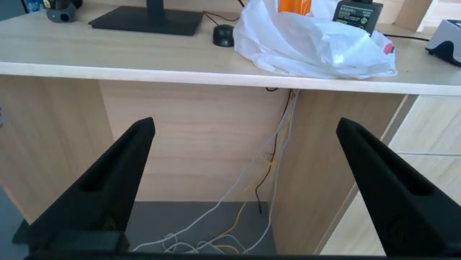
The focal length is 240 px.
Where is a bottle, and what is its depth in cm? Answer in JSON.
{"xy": [357, 13], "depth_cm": 36.2}
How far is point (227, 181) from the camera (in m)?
1.134
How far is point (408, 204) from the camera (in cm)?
7.6
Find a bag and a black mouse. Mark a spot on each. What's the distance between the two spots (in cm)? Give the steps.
Bag: at (295, 44), depth ≈ 33.2 cm
Black mouse: at (223, 37), depth ≈ 45.3 cm
Gap across the image ≈ 12.0 cm
Depth gap = 45.3 - 33.2 = 12.1 cm
Straight-line distance = √(gap across the image² + depth gap²) = √(12.0² + 12.1²) = 17.0 cm
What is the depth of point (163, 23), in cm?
51.6
